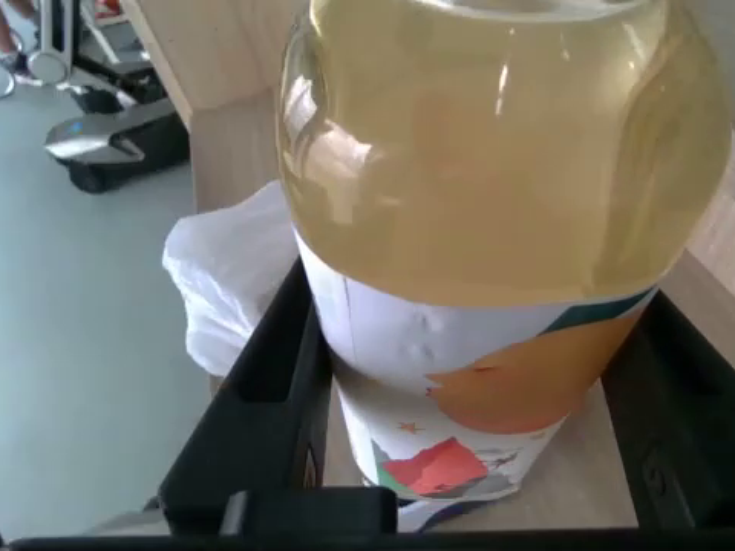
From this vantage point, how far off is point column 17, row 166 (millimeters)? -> around 2161 millimeters
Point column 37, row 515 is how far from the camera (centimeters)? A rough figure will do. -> around 120 centimeters
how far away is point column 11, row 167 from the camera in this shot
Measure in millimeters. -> around 2160 millimeters
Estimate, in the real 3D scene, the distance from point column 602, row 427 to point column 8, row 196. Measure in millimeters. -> around 2311 millimeters
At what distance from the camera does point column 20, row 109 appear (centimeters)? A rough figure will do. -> around 250 centimeters
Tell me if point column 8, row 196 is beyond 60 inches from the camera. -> yes
